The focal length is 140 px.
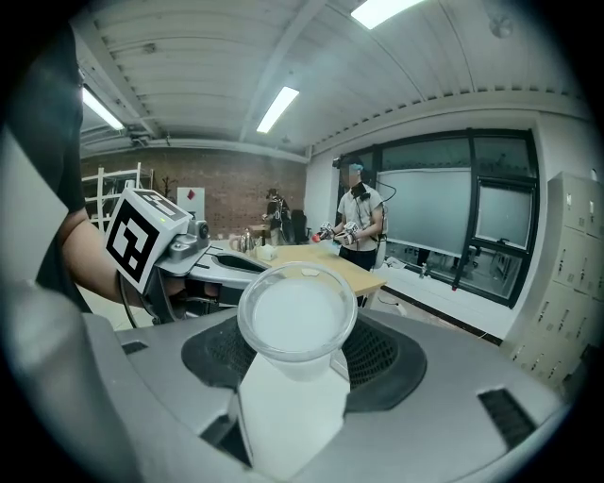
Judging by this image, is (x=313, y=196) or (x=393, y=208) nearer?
(x=393, y=208)

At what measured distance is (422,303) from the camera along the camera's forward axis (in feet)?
4.956

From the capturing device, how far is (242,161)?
9.943ft

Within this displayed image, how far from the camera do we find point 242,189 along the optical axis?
10.461 ft

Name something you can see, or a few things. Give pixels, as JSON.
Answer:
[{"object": "clear plastic cup", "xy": [296, 317]}]

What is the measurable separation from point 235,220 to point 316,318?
11.882ft

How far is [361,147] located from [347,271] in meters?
2.799

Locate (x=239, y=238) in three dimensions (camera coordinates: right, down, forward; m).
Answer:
(-0.489, 0.005, 1.047)

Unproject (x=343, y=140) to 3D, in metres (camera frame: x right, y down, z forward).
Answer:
(0.829, -2.007, 2.552)

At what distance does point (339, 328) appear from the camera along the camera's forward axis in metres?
0.076

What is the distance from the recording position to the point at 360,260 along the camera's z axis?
1238 mm

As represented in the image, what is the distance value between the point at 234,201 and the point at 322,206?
83.67 inches

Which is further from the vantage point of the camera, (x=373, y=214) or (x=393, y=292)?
(x=393, y=292)

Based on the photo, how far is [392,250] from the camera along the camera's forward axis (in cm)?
233.0

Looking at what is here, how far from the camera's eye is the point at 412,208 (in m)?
1.949

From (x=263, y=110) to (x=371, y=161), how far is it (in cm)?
224.4

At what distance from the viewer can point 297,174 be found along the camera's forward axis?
378.8 centimetres

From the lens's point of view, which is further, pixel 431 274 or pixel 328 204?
pixel 328 204
